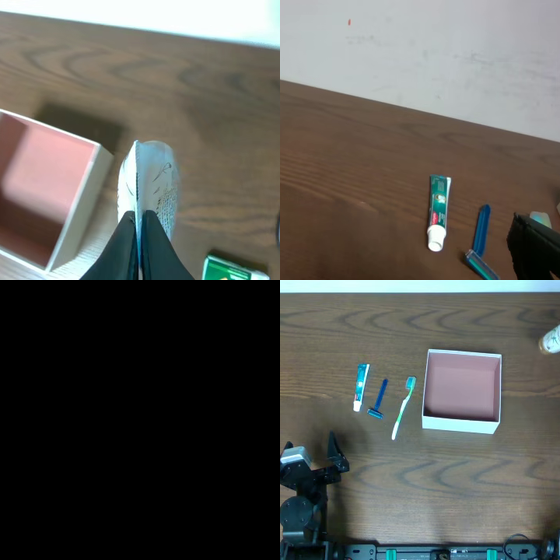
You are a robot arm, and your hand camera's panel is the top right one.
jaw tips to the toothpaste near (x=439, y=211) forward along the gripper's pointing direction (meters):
0.172
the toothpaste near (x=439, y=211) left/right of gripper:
right
